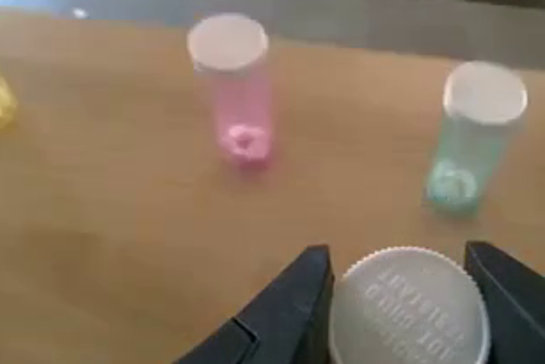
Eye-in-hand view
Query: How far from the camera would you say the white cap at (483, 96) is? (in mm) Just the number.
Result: 183
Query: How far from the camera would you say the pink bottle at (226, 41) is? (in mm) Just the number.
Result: 194
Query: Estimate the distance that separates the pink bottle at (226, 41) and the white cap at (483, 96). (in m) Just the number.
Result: 0.088
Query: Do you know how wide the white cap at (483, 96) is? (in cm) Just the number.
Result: 2.6
